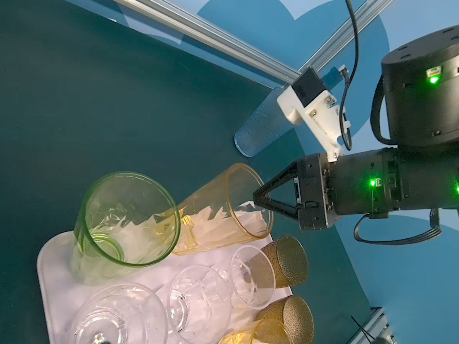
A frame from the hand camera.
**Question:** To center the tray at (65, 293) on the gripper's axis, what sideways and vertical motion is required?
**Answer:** 7.6 inches to the left, then 4.8 inches down

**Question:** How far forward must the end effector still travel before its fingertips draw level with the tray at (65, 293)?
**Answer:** 5.5 inches

